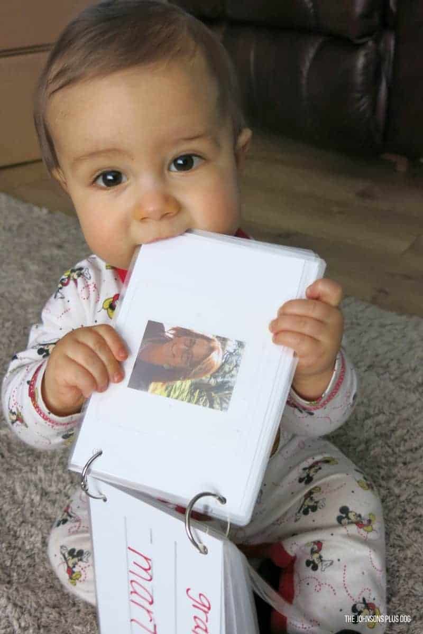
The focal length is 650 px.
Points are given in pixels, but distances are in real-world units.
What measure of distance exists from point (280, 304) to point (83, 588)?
37 cm

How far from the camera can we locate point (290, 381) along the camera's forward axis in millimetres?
486

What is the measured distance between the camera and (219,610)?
46cm

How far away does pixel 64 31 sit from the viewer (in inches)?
24.3

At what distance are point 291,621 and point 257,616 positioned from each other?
34 mm

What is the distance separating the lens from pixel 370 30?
1.41m

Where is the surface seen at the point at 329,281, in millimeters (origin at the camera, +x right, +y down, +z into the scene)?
(91, -27, 499)

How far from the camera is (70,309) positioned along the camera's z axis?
28.3 inches

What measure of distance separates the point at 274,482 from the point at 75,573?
232 mm

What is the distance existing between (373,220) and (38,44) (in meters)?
1.07

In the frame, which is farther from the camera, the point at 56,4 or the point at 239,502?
the point at 56,4

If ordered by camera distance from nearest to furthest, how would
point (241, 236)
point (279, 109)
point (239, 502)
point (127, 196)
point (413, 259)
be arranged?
point (239, 502) → point (127, 196) → point (241, 236) → point (413, 259) → point (279, 109)

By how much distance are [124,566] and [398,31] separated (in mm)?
1276

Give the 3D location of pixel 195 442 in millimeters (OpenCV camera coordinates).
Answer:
(-12, 92, 477)

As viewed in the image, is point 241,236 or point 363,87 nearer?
point 241,236

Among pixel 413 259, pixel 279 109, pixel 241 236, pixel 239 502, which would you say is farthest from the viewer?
pixel 279 109

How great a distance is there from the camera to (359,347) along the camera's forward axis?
3.31ft

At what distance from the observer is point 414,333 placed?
3.39ft

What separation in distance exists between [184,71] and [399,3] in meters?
1.00

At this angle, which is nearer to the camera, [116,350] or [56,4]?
[116,350]

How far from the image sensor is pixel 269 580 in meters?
0.67

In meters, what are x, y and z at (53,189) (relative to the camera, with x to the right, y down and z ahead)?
(-0.42, -0.34, 1.71)

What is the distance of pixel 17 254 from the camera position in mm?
1348
